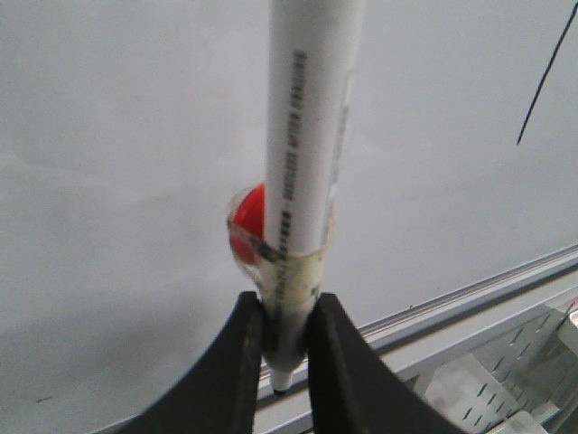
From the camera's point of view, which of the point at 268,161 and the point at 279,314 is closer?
the point at 268,161

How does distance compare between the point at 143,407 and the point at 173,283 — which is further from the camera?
the point at 143,407

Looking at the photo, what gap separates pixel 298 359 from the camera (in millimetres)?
117

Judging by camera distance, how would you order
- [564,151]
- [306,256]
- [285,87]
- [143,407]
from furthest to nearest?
[564,151], [143,407], [306,256], [285,87]

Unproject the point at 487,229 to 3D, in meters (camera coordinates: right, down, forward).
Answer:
(0.109, 0.017, 0.248)

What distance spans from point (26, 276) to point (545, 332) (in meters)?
0.480

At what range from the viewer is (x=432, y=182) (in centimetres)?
19.7

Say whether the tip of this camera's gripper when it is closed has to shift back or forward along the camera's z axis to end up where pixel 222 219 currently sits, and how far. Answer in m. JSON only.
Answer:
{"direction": "forward", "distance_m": 0.034}

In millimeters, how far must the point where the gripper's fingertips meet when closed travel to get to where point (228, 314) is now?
67

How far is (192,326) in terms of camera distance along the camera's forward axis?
0.563 ft

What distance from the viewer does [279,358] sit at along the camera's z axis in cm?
11.5

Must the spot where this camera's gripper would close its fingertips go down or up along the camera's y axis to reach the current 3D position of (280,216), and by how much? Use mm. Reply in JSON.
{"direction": "up", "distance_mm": 29}

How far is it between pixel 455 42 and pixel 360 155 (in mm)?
51

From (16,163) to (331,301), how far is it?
0.273 feet

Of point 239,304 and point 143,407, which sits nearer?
point 239,304

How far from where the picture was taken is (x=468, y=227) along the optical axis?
23.6cm

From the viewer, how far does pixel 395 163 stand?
0.178 metres

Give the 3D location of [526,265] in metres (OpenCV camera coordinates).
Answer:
(0.160, 0.045, 0.304)

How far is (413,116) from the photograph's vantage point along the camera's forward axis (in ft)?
0.553

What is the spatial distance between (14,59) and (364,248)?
14.8 centimetres

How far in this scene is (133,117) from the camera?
4.59 inches

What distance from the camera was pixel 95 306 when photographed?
14.4cm

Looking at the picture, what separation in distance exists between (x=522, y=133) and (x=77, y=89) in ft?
0.633

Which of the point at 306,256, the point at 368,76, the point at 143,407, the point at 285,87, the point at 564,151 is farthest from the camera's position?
the point at 564,151

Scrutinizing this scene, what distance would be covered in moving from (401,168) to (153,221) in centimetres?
10.0

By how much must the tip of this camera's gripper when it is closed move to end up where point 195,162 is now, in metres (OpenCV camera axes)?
(-0.028, -0.044, 0.017)

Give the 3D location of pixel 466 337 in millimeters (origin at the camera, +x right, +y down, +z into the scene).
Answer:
(124, 97, 315)
